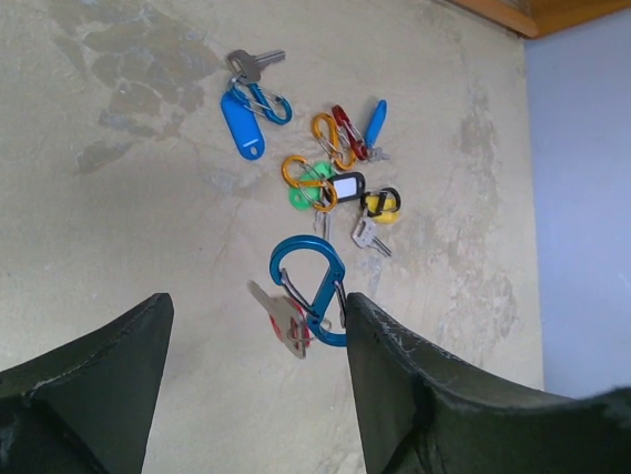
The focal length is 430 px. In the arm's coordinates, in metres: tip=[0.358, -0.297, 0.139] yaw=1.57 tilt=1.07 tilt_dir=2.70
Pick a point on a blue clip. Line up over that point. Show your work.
Blue clip: pixel (334, 276)
Spot straight below the gripper: (131, 287)
Gap right in the image ≈ 0.012 m
Gap up in the image ≈ 0.010 m
Image right, in the arm's axes = (cos(yaw), sin(yaw)) = (cos(1.57), sin(1.57)) = (0.001, 1.000)
Image up, in the arm's axes = (-sin(yaw), cos(yaw)) = (-1.000, 0.001)
Move = gap right × image right + gap up × image up = 0.012 × (0.001, 1.000) + 0.010 × (-1.000, 0.001) = (-0.010, 0.012) m
Target = tip + move = (0.358, -0.297) + (-0.010, 0.012) = (0.348, -0.285) m
Length of the move = √((-0.010)² + 0.012²) = 0.016 m
Lined up to begin with (within 0.02 m)? 0.016 < 0.02, so yes
